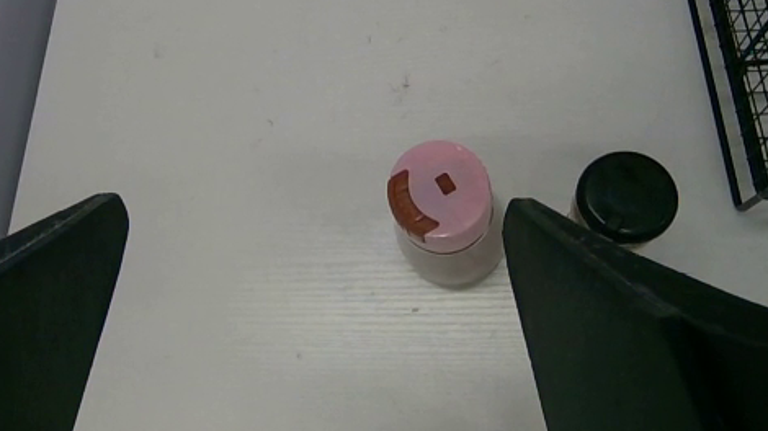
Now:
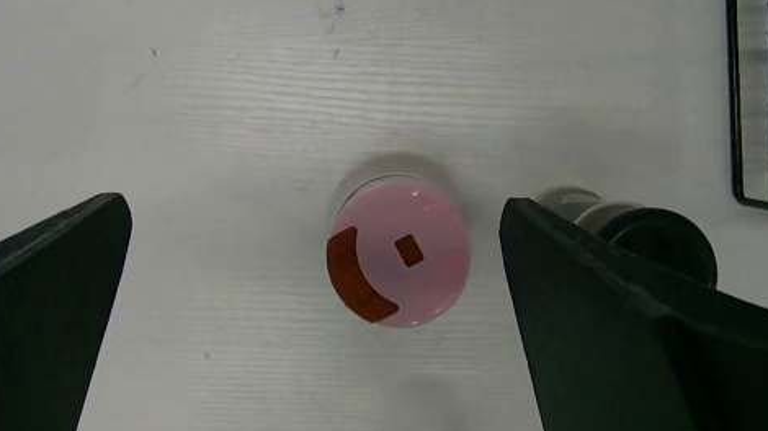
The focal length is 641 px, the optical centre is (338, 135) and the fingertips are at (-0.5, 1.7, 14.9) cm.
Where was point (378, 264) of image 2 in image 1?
[423, 195]
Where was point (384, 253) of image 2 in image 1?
[428, 188]
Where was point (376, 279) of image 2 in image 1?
[422, 205]
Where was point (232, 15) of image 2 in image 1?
[329, 94]
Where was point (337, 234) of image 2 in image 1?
[394, 175]
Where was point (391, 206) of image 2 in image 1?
[432, 155]
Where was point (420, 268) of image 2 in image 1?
[454, 195]
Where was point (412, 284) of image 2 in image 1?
[448, 207]
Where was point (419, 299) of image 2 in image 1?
[453, 217]
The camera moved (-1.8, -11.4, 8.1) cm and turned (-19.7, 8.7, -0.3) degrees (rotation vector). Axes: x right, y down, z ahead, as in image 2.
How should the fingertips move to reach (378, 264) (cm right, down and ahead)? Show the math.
Match in image 1: (423, 195)
Lens distortion: small
Corrected for the turn = (423, 195) rotated by (19.7, -8.7, 0.3) degrees = (325, -29)
Parallax in y = -29 − 264 = -293 px
Pixels from centre = -29 − 135 = -164 px
Depth = (focal length × move down − pixels from centre × move ahead) / parallax = (641 × (-11.4) − (-164) × 8.1) / (-293) = (-7307.4 − (-1328.4)) / (-293) = -5979 / (-293) = 20.4 cm
Right of the camera = (x − centre x) × depth / focal length = (378 − 338) × 20.4 / 641 = 1.3 cm
Down from the camera = (y − centre y) × depth / focal length = (264 − 135) × 20.4 / 641 = 4.1 cm
From the fingertips = (right, down, depth) − fingertips = (1.3, 4.1, 20.4) − (-0.5, 1.7, 14.9) = (1.8, 2.4, 5.5) cm
Between the fingers? no
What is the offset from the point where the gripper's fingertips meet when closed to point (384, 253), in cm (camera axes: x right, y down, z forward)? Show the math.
Match in image 1: (428, 188)
Lens distortion: small
Corrected for the turn = (428, 188) rotated by (19.7, -8.7, 0.3) degrees = (331, -36)
Parallax in y = -36 − 253 = -289 px
Pixels from centre = -36 − 135 = -171 px
Depth = (focal length × move down − pixels from centre × move ahead) / parallax = (641 × (-11.4) − (-171) × 8.1) / (-289) = (-7307.4 − (-1385.1)) / (-289) = -5922.3 / (-289) = 20.5 cm
Right of the camera = (x − centre x) × depth / focal length = (384 − 338) × 20.5 / 641 = 1.5 cm
Down from the camera = (y − centre y) × depth / focal length = (253 − 135) × 20.5 / 641 = 3.8 cm
From the fingertips = (right, down, depth) − fingertips = (1.5, 3.8, 20.5) − (-0.5, 1.7, 14.9) = (2.0, 2.1, 5.6) cm
Between the fingers? no
